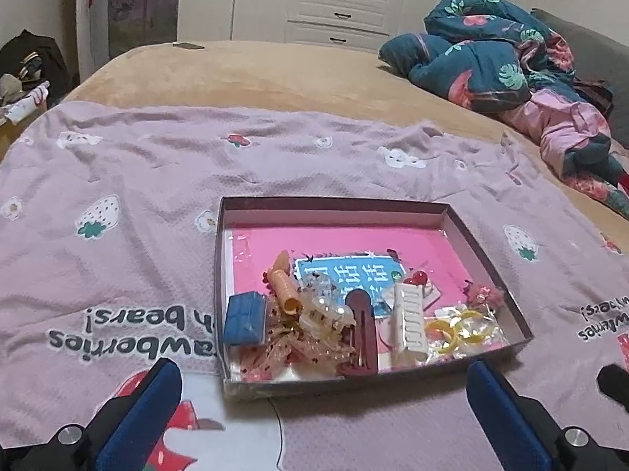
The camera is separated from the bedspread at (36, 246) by 30.4 cm.
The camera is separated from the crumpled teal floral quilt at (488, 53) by 97.2 cm.
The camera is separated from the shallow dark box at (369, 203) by 43.5 cm.
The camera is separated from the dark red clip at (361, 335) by 30.3 cm.
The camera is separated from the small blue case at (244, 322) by 27.4 cm.
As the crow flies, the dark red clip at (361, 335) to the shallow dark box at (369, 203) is 19.4 cm.
